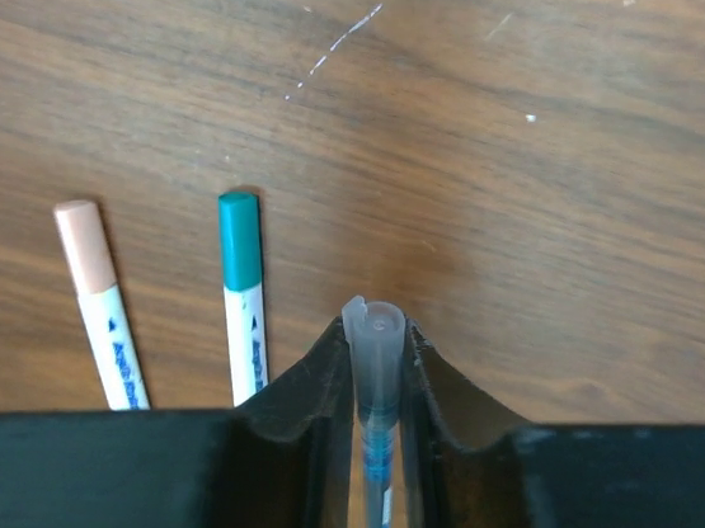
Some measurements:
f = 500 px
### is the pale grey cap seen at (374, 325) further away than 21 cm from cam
nope

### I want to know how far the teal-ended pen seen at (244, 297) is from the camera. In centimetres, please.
16.6

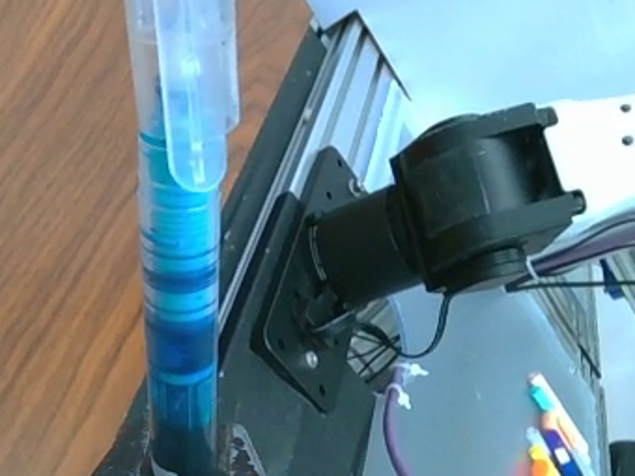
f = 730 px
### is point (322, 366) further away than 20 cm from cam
yep

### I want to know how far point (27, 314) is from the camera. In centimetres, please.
27.5

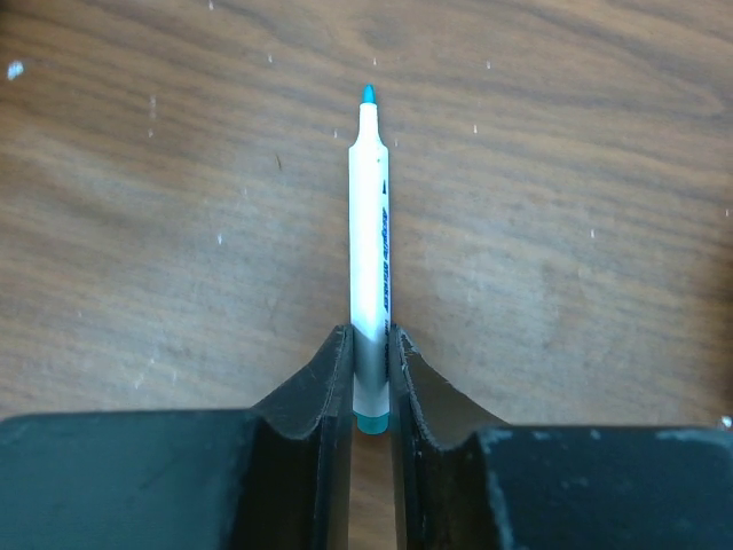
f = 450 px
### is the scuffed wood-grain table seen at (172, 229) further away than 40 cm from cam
nope

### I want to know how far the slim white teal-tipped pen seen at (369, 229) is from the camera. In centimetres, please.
14.2

